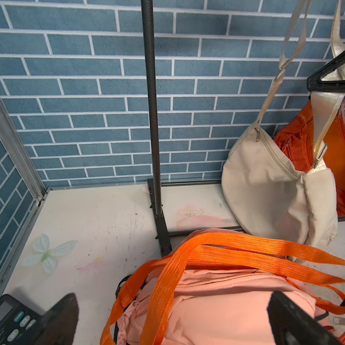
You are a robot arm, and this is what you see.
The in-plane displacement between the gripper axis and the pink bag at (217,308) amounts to 6 cm to the right and 16 cm down.
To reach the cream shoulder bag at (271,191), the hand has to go right.
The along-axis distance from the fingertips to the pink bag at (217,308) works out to 9 cm.
